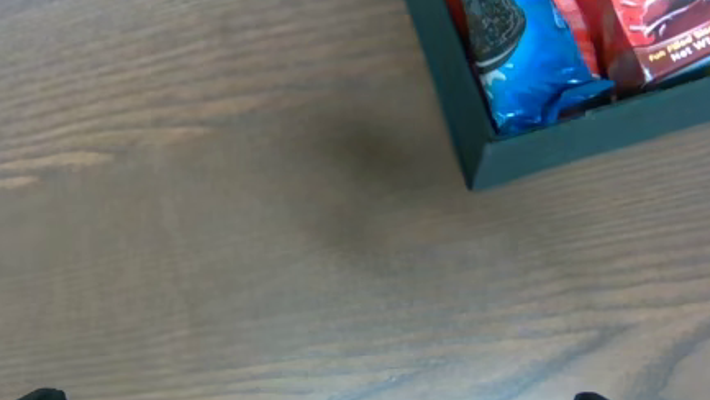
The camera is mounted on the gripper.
farther from lens, pixel <194, 63> or pixel <377, 371>: Pixel <194, 63>.
depth at pixel <218, 145>: 354 mm.
camera-to-pixel <474, 77> distance: 254 mm.
